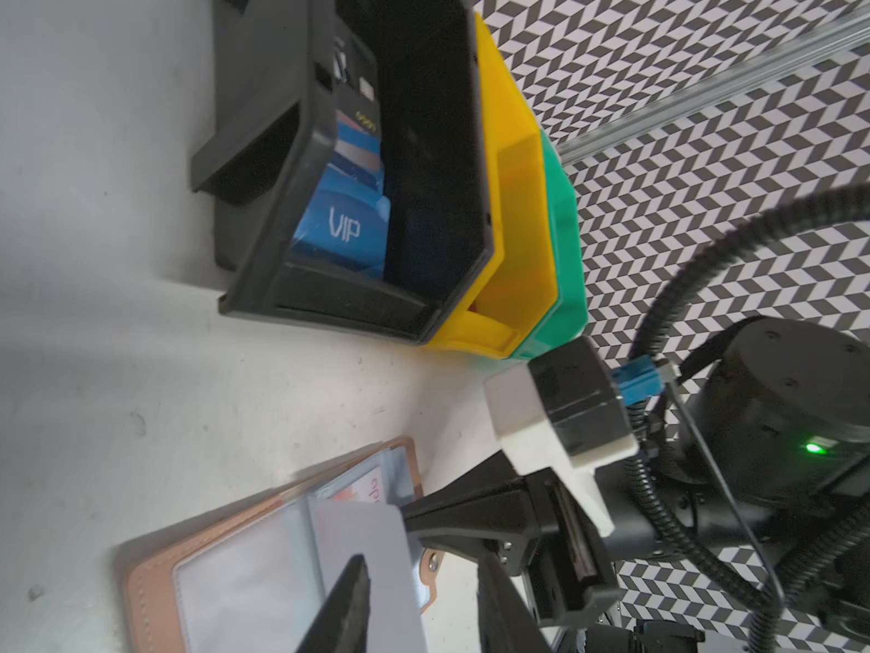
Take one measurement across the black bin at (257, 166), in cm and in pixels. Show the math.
Physical span: about 14.5 cm
Edges: (191, 171), (485, 171)
Span in pixels = 485 - 191 = 294 px
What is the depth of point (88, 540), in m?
0.11
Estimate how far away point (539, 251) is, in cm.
30.8
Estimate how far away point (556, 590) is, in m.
0.18
